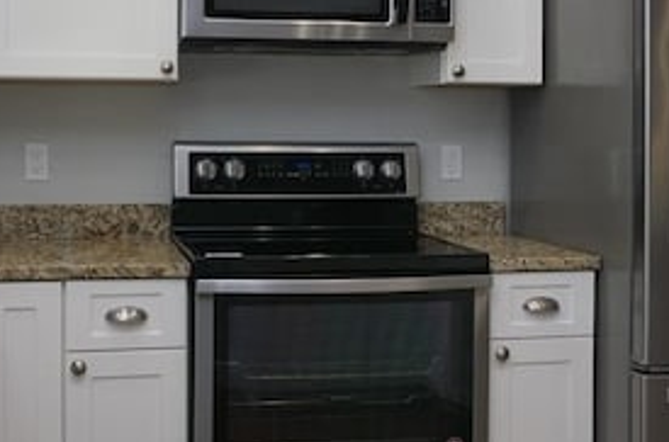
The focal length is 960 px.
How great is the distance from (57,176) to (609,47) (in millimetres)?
1549

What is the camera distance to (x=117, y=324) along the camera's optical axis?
228 centimetres

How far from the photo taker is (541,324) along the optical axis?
2.54m

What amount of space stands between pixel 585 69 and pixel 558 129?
22cm

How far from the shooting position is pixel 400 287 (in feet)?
7.84

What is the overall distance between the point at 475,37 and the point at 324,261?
81 cm

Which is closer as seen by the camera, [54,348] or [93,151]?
[54,348]

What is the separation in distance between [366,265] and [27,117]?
1.11 meters

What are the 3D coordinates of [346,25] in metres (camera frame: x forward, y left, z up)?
(2.48, -0.03, 0.51)

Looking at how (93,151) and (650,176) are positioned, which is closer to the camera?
(650,176)

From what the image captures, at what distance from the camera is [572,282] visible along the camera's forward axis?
2.54m

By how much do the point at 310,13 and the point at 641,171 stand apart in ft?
2.91

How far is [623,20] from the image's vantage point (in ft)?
7.73

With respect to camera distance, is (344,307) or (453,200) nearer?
(344,307)

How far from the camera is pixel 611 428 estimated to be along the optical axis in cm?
255

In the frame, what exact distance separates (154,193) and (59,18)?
636 millimetres

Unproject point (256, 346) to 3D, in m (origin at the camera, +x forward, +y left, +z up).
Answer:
(2.34, 0.19, -0.30)

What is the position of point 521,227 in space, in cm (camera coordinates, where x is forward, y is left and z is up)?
(298, -56, -1)

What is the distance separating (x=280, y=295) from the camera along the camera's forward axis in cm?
231

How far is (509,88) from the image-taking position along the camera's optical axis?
3.01m

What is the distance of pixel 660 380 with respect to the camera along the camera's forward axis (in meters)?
2.41
